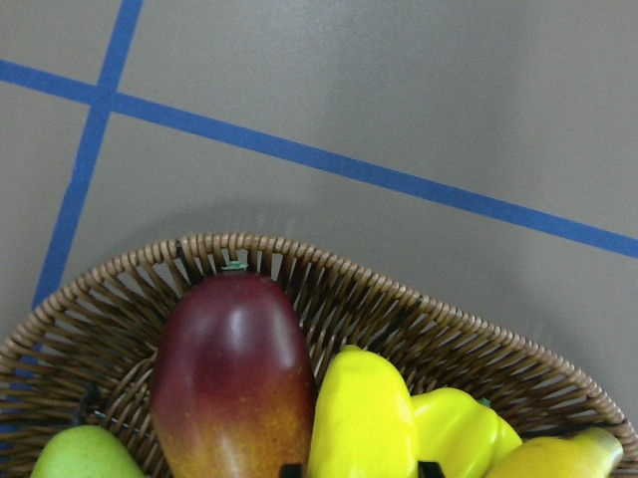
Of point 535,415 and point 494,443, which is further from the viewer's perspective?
point 535,415

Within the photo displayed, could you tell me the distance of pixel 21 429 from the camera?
0.194 m

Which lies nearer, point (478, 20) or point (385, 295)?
point (385, 295)

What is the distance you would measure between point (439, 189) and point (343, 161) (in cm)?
5.2

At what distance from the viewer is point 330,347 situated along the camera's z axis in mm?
222

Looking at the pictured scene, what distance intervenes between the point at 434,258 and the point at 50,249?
19.3cm

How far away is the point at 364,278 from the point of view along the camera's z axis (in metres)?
0.194

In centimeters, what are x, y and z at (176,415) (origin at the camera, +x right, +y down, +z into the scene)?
(-5.3, 6.6, 17.0)

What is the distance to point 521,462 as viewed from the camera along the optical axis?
6.76 inches

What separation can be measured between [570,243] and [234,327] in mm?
186

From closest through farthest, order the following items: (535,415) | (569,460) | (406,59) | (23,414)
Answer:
1. (569,460)
2. (23,414)
3. (535,415)
4. (406,59)

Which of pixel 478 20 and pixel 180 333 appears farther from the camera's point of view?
pixel 478 20

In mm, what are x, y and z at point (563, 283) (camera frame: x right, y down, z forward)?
(131, 25, 246)

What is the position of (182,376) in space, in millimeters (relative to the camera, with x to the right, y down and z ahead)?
(-50, 52, 170)

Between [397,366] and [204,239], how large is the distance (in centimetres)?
11.0

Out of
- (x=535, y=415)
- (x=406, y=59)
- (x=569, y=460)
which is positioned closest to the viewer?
(x=569, y=460)

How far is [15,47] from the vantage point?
225 millimetres

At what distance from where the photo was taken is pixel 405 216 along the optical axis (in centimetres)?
24.0

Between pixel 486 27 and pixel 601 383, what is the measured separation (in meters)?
0.201

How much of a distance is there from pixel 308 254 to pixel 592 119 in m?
0.178

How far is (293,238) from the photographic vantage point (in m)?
0.235

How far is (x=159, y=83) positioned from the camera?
231mm

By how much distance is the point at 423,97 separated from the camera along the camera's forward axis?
0.794ft
